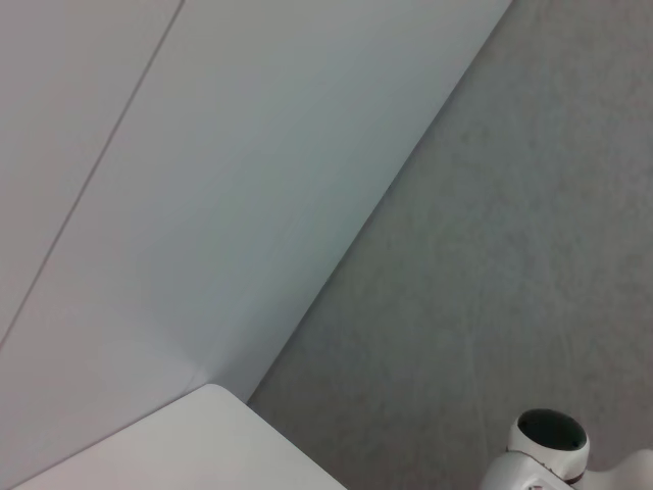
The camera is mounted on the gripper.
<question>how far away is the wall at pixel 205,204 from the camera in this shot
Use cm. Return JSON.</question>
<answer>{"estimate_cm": 52.3}</answer>
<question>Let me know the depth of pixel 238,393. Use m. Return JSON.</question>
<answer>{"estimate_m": 1.028}</answer>
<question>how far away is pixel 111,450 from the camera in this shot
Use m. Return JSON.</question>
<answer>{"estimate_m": 0.607}</answer>
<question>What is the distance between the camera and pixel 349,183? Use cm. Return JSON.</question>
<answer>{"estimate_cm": 83.6}</answer>
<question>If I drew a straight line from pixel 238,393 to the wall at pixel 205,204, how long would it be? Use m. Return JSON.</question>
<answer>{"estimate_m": 0.578}</answer>
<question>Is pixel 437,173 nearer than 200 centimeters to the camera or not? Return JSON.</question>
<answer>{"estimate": true}</answer>
